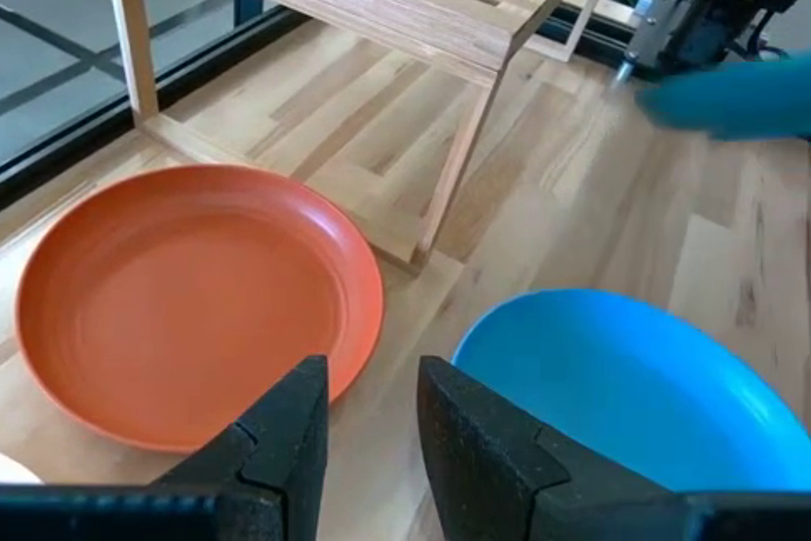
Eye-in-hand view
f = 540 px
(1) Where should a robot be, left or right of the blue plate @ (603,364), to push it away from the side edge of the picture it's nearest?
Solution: Right
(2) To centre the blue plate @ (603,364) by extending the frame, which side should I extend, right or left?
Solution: Right
